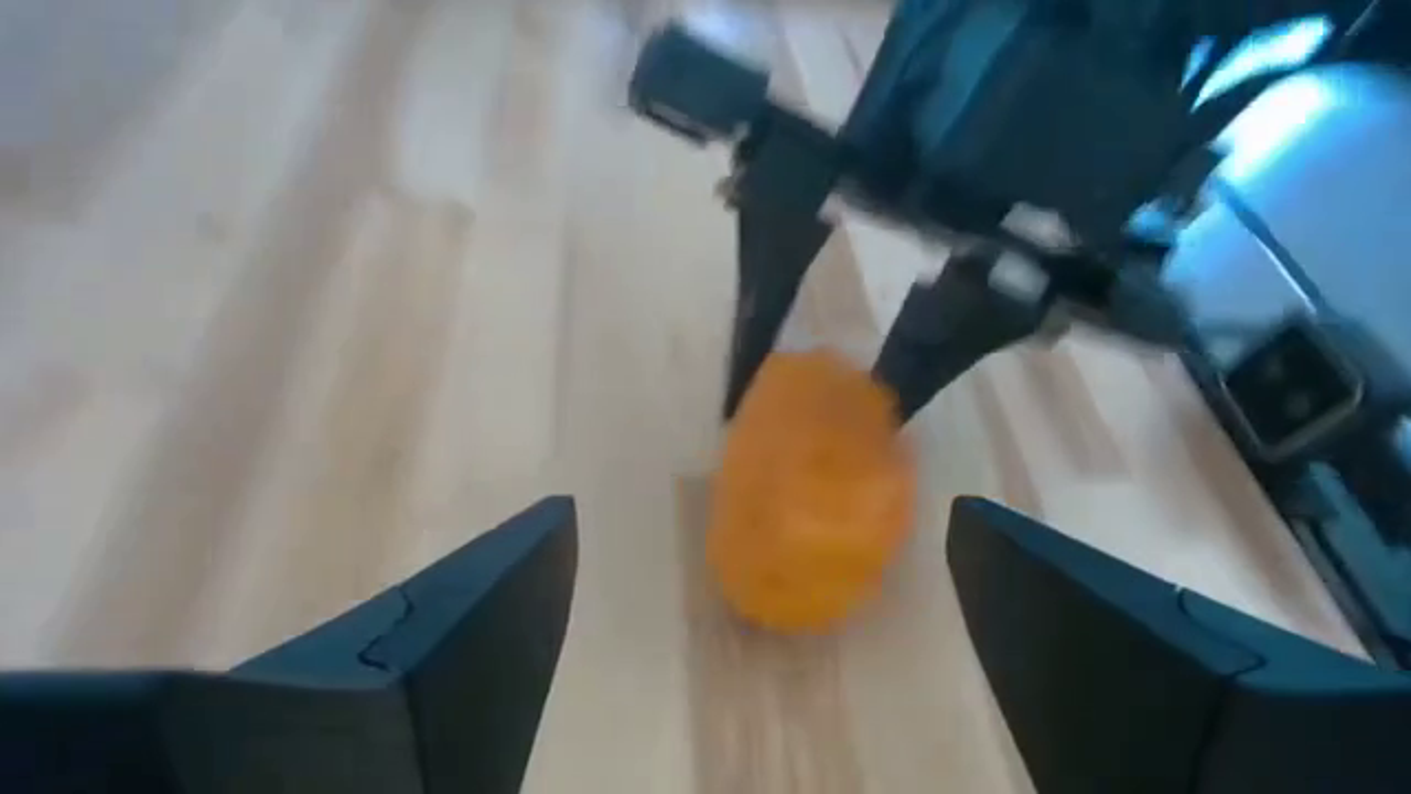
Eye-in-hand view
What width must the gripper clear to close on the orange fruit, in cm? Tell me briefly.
The estimated width of the orange fruit is 5.3 centimeters.
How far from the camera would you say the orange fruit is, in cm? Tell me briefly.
Along the camera's viewing axis, the orange fruit is 19.0 centimeters out.
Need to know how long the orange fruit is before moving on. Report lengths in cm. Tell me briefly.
Based on the photo, the length of the orange fruit is estimated at 8.1 centimeters.
